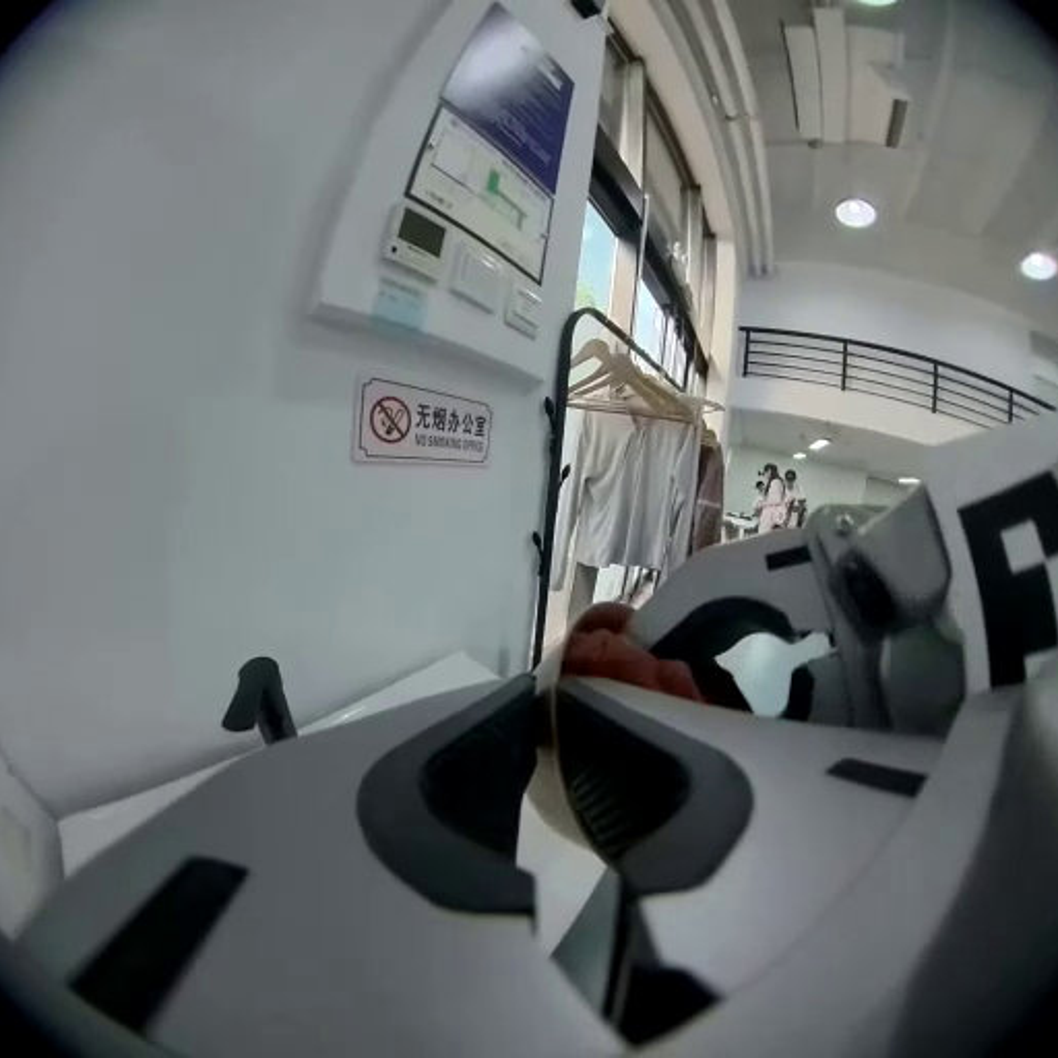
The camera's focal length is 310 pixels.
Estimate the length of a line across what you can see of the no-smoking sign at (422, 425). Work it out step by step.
Real size ~ 11.1 cm
Edges: (421, 461), (425, 388)
Apparent size = sqrt((425 - 421)**2 + (461 - 388)**2) = 73 px
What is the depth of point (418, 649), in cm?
52.3
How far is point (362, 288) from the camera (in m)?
0.277
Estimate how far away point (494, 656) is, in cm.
70.7
